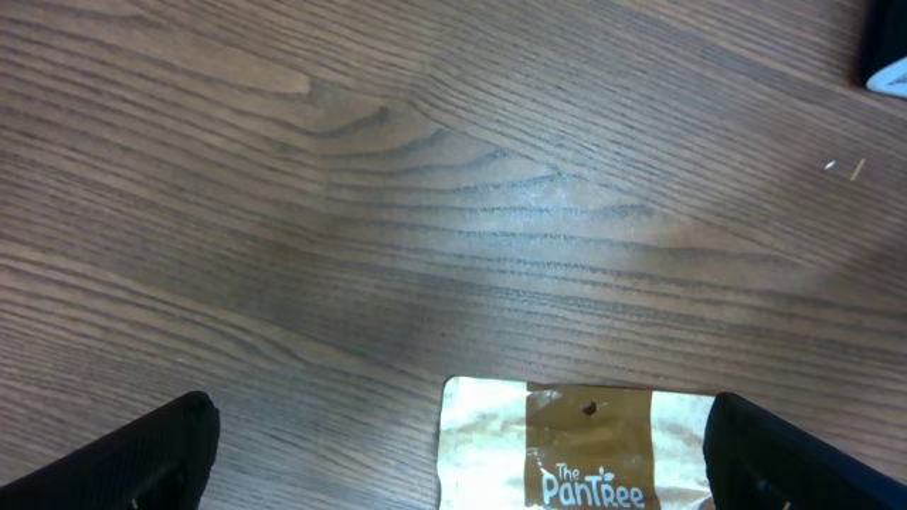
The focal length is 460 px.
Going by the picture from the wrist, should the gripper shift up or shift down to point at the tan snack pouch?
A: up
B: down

B

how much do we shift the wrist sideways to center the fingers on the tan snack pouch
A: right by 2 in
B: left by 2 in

A

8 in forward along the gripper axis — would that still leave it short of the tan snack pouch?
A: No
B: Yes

A

